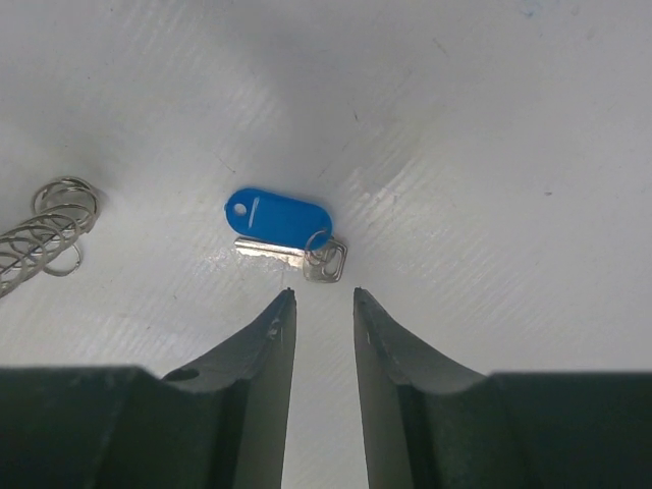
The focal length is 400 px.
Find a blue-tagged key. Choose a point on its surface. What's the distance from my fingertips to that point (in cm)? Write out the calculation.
Where the fingertips would meet: at (323, 296), depth ≈ 14.9 cm
Blue-tagged key: at (263, 216), depth ≈ 18.0 cm
Ahead = object depth - fingertip depth = 18.0 - 14.9 = 3.1 cm
Right of the fingertips ≈ -2.8 cm
Down from the fingertips ≈ -3.3 cm
Distance = sqrt(ahead^2 + right^2 + down^2) = sqrt(3.1^2 + (-2.8)^2 + (-3.3)^2) = 5.3 cm
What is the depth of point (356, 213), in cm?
18.6
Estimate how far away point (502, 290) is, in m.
0.206
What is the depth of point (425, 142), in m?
0.175
